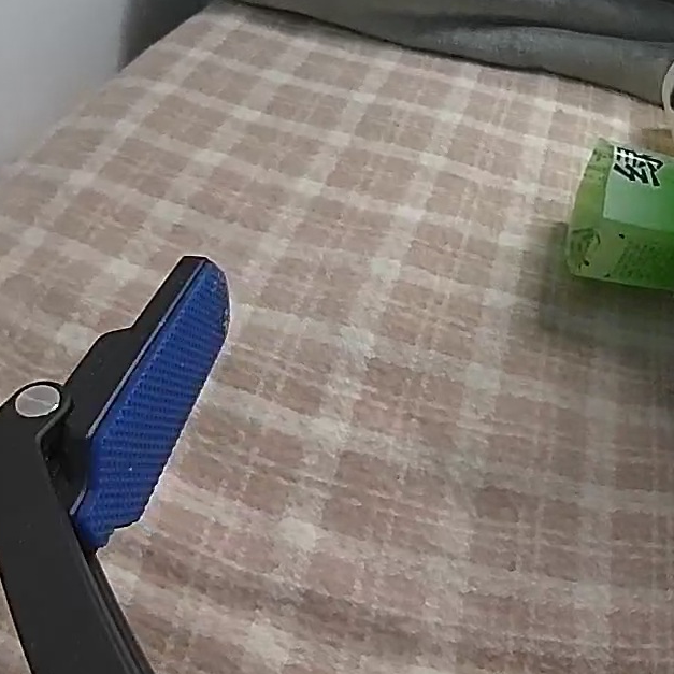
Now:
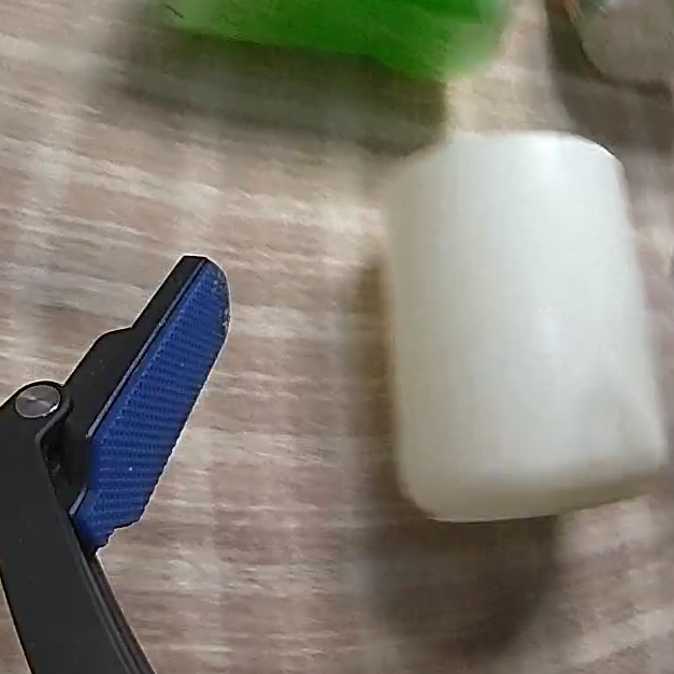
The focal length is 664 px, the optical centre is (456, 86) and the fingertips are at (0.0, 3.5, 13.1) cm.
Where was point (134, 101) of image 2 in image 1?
[549, 334]
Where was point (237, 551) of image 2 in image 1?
out of view
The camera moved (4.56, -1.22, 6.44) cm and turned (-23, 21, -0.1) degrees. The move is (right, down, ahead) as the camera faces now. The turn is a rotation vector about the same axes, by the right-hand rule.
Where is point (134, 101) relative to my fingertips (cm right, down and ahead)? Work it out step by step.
Match in image 1: (549, 334)
Lens distortion: too large to triangulate
Depth by eye ≈ 20.1 cm
Right of the camera ≈ -10.6 cm
Down from the camera ≈ 0.5 cm
From the fingertips = (right, down, depth) - fingertips = (-10.6, 0.5, 20.1) - (0.0, 3.5, 13.1) = (-10.6, -3.0, 7.0) cm
Is that point where the fingertips would close? no
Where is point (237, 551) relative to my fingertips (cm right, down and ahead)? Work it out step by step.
Match in image 1: out of view, so can't triangulate
Depth by eye ≈ 13.6 cm
Right of the camera ≈ -5.8 cm
Down from the camera ≈ 12.3 cm
From the fingertips = (right, down, depth) - fingertips = (-5.8, 12.3, 13.6) - (0.0, 3.5, 13.1) = (-5.8, 8.8, 0.5) cm
Is that point where the fingertips would close? no
